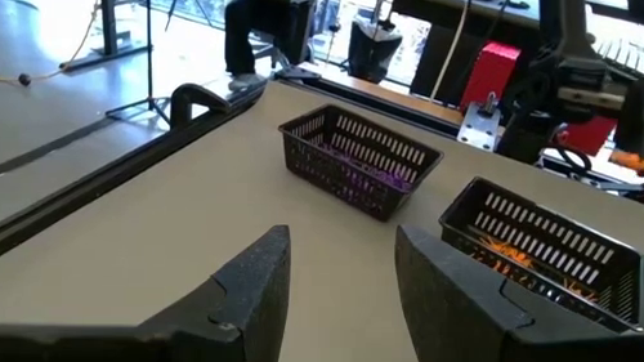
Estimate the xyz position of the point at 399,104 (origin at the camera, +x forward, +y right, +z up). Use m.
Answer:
(0.683, 0.125, 0.123)

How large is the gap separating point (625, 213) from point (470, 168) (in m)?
0.195

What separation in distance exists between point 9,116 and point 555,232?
242.7 centimetres

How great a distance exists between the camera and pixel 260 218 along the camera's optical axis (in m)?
0.400

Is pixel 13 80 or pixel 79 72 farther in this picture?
pixel 79 72

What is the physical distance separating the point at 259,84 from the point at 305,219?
309 mm

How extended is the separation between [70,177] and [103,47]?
1.490 metres

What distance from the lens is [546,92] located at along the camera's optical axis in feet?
1.663

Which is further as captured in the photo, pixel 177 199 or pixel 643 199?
pixel 643 199

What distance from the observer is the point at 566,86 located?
1.561 ft

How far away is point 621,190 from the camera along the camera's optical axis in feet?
1.831

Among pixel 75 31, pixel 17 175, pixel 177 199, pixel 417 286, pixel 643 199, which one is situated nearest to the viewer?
pixel 417 286

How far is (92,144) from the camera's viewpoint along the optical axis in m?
1.911

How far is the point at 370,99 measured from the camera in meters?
0.685

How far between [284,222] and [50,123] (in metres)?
2.109

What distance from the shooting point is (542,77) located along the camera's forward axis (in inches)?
20.30

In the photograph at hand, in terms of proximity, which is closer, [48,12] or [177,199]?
[177,199]

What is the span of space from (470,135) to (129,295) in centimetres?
49.9

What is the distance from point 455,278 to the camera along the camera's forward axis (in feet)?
0.248

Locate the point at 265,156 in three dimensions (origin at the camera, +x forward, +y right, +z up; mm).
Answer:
(492, -67, 29)

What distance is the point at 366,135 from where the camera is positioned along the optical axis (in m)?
0.508

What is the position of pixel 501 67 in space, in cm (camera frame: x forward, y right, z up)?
(82.6, 34.6, 22.0)

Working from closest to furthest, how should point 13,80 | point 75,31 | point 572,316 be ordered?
1. point 572,316
2. point 13,80
3. point 75,31
